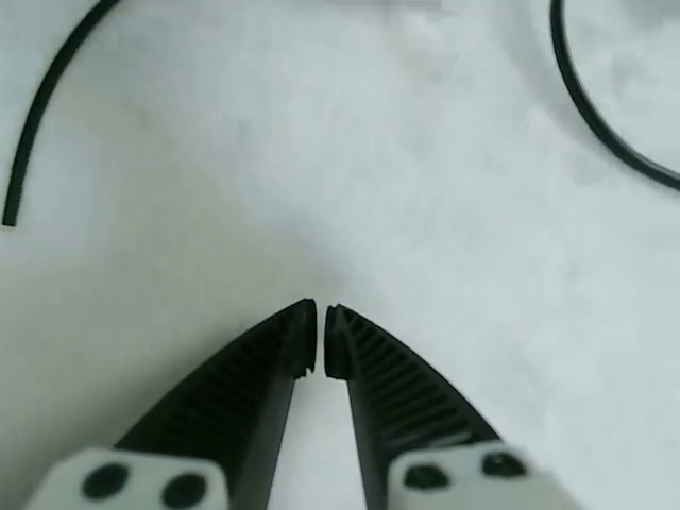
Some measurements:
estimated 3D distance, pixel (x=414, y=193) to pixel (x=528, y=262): 3.9 cm
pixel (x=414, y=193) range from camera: 14.5 cm
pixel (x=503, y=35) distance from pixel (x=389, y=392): 11.9 cm
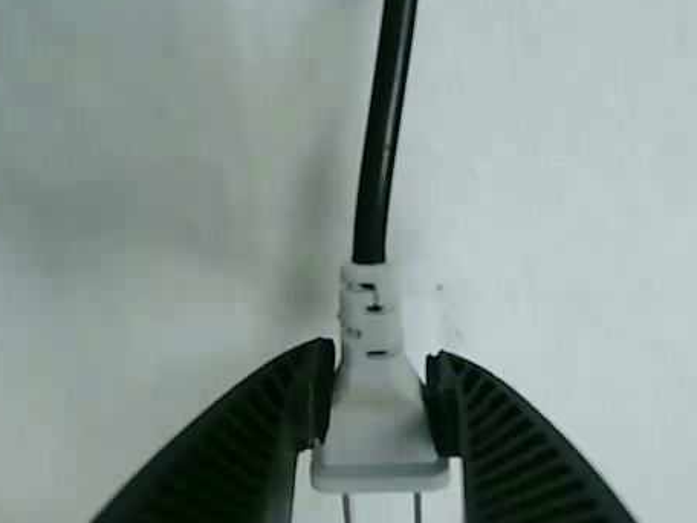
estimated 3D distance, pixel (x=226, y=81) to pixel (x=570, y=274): 7.7 cm
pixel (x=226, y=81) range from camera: 12.8 cm
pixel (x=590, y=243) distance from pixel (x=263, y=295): 6.8 cm
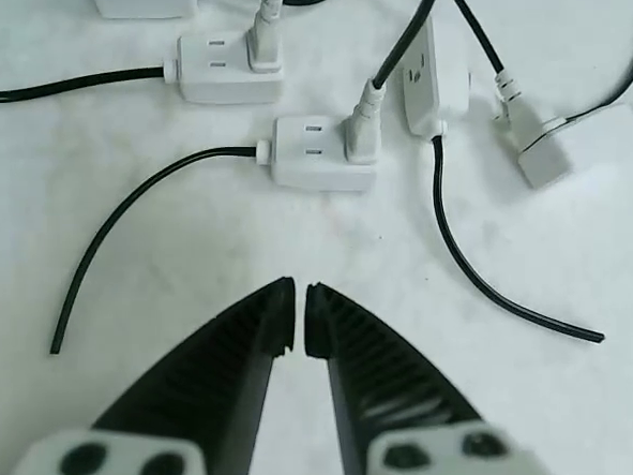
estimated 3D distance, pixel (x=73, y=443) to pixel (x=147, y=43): 22.0 cm
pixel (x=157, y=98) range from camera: 23.9 cm
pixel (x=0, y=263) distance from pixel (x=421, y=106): 19.7 cm
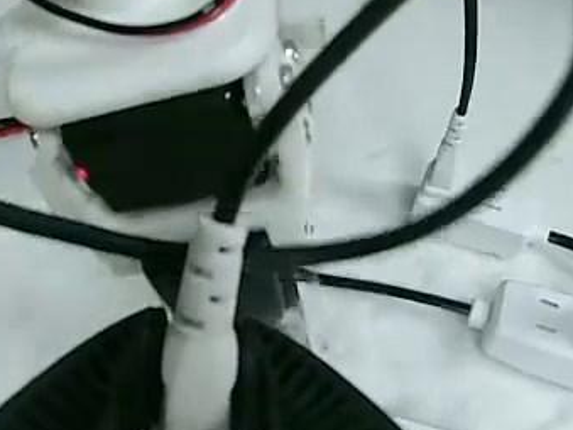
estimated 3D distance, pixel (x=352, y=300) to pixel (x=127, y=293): 9.2 cm
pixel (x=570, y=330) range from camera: 29.5 cm
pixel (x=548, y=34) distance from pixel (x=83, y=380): 41.0 cm
